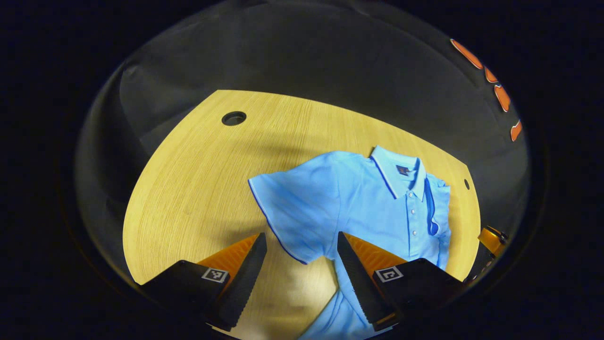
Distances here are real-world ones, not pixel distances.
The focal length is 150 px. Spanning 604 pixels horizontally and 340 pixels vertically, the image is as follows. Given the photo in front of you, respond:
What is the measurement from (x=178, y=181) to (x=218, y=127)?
148mm

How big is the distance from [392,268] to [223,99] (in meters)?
0.476

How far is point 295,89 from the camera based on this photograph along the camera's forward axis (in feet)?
1.059

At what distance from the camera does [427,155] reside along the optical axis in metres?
0.344

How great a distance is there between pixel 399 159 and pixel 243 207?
335 millimetres

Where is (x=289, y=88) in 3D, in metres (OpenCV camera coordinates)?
(-0.032, -0.241, 0.322)

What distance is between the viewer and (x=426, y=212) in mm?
227

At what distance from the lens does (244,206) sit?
194mm

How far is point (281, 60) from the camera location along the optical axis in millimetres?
231

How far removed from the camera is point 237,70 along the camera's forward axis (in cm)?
26.0

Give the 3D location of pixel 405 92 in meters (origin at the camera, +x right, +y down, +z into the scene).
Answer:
(0.241, -0.213, 0.240)

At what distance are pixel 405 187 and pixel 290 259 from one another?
0.840 ft

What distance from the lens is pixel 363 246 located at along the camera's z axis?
4.31 inches

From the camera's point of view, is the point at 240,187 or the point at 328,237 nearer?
the point at 328,237

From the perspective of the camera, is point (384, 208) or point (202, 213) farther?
point (384, 208)

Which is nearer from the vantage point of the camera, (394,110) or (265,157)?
(265,157)

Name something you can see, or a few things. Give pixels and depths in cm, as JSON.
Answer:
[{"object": "spread sleeve", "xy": [290, 215], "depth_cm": 19.1}, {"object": "wooden table", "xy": [198, 179], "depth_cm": 20.0}]

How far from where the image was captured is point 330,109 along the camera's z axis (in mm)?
359
